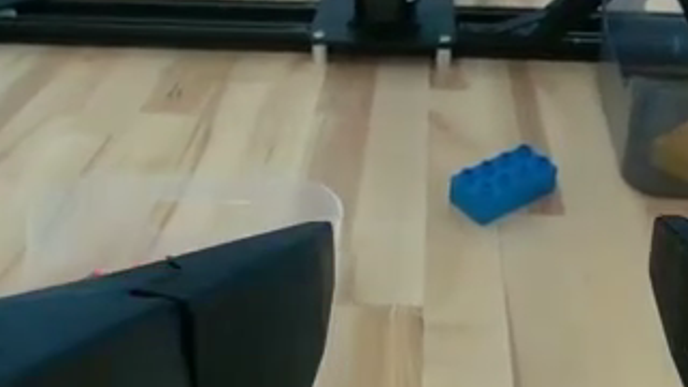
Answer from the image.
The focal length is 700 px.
- In this photo, does the spot at pixel 510,158 lie less than 18 centimeters from the point the shot was taken from? Write 1 for yes and 0 for no.
- 0
- Distance of the blue block located at 502,183 from the lens? Round it.
- 43 centimeters
- Which is nearer to the camera, would you say: the spot at pixel 570,263 or the spot at pixel 381,121?
- the spot at pixel 570,263
- distance the blue block located at 502,183 and the spot at pixel 383,175
Round it.
- 8 centimeters
- What's the camera depth reading for the spot at pixel 263,213? Round it.
- 44 centimeters
